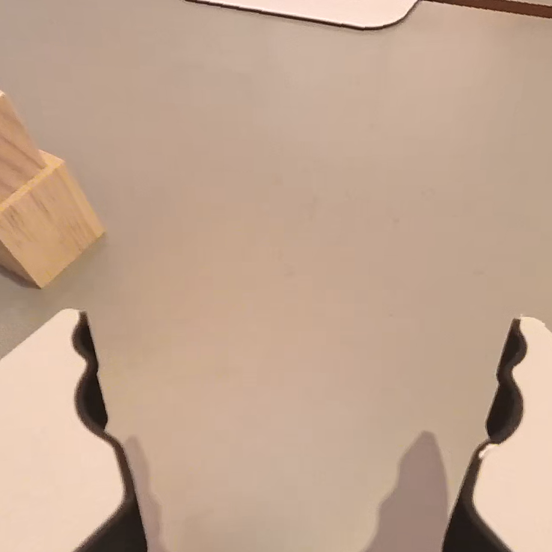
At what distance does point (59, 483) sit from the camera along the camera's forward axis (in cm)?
7.1

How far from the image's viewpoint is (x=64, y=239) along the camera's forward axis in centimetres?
28.0

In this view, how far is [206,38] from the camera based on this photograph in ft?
1.448

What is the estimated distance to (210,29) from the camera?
452 mm

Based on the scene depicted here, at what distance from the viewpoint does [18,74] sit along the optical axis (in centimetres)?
44.1

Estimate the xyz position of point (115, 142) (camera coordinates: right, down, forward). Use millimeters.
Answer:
(-110, -88, 360)

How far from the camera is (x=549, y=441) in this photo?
0.077m

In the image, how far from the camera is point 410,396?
0.680ft

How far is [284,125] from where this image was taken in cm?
35.0

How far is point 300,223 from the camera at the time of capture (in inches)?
11.26
